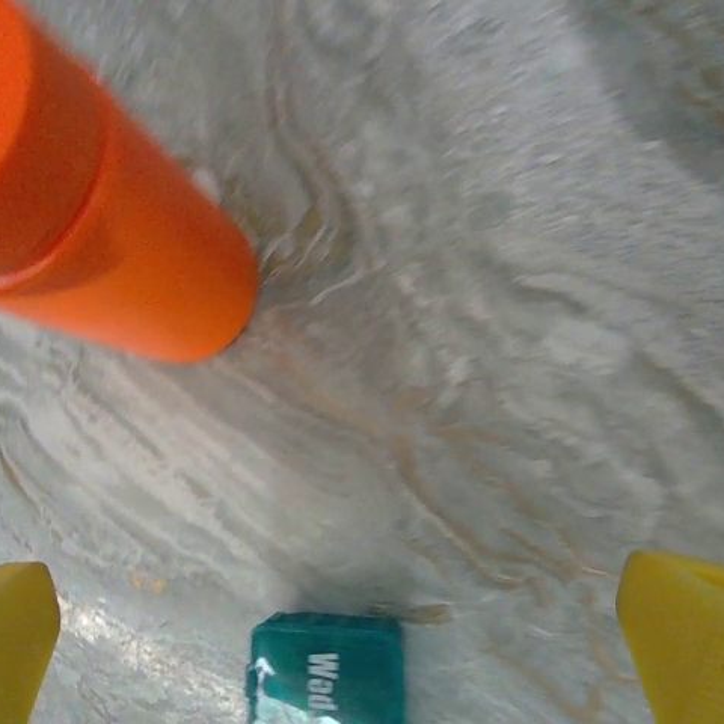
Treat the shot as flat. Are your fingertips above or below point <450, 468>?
below
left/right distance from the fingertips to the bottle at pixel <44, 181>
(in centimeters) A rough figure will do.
left: 5 cm
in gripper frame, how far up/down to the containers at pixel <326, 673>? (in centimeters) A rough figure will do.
down: 6 cm
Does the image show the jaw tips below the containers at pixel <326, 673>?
no
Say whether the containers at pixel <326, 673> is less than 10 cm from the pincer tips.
yes
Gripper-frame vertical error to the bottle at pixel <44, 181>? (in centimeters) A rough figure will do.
up: 6 cm
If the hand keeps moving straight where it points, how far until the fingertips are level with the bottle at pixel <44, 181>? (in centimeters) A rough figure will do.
3 cm
